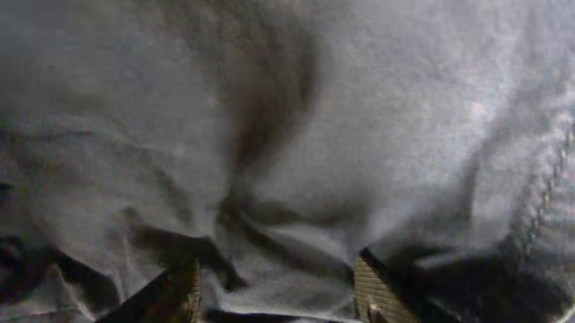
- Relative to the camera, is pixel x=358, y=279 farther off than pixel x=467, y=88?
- Yes.
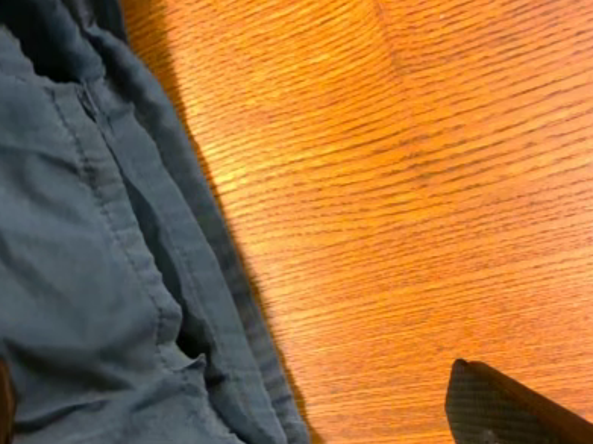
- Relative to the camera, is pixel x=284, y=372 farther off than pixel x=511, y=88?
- Yes.
